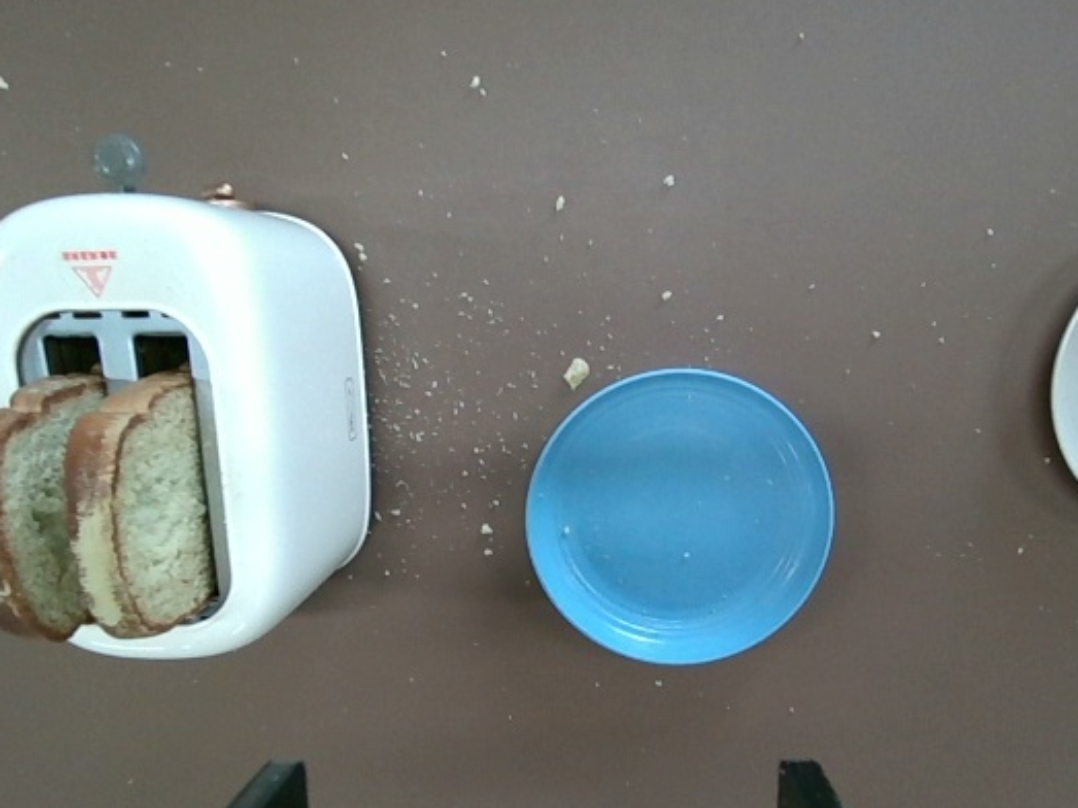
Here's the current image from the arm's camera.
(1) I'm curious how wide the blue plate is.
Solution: 19.8 cm
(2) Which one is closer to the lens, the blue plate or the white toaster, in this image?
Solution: the white toaster
